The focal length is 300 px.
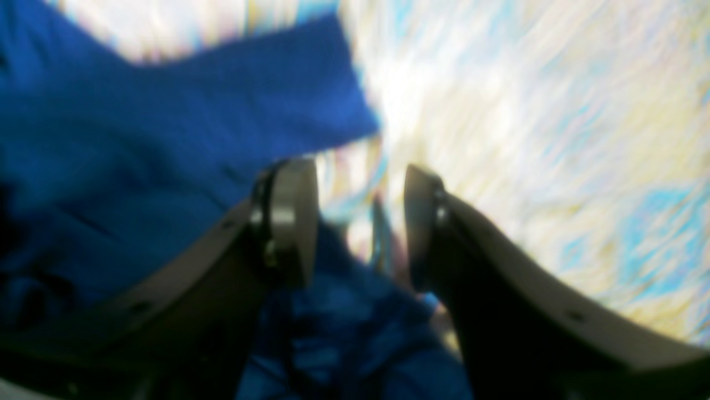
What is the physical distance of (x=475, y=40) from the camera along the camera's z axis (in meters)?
0.20

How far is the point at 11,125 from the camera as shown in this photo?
14.7 cm

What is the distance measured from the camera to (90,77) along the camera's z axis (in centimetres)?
15.9

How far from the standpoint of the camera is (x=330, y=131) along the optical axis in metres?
0.18

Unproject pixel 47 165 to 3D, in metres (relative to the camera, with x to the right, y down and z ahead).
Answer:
(-0.156, -0.018, 0.152)

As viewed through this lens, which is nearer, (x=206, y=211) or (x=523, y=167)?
(x=206, y=211)

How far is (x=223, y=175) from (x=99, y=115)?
0.225ft

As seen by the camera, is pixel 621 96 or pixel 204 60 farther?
pixel 621 96

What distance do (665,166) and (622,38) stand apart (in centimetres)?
10.5

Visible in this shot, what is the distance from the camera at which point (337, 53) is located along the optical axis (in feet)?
0.61

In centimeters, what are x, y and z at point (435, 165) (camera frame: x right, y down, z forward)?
(5.3, -2.3, 19.8)

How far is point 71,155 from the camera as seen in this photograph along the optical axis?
0.15 metres

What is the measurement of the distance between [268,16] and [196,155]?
0.300 ft

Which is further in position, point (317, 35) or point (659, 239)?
point (659, 239)

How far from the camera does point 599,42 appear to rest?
0.725 feet

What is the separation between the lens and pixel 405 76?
0.19 metres

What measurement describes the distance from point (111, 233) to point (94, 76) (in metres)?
0.08

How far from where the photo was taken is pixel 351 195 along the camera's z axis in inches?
7.39

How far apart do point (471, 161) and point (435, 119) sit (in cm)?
3.7

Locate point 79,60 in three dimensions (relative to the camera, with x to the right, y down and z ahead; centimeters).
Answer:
(-14.5, -7.3, 15.7)

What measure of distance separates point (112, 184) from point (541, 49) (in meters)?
0.28
